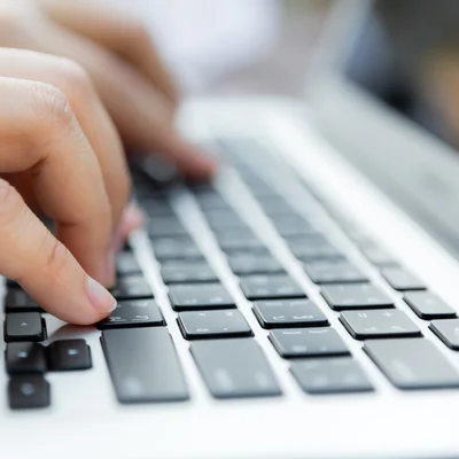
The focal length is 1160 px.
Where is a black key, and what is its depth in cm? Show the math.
Position in the image: (234, 368)
Edge pixels: (191, 349), (281, 390)
Size in the image = √((281 - 191)² + (390 - 349)²) = 99 px
Physical size ≈ 2.1 cm
Depth = focal length × physical size / size in the image = 1160 × 2.1 / 99 = 24.6 cm
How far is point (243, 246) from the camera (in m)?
0.322
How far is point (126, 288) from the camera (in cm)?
28.7
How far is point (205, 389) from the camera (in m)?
0.239
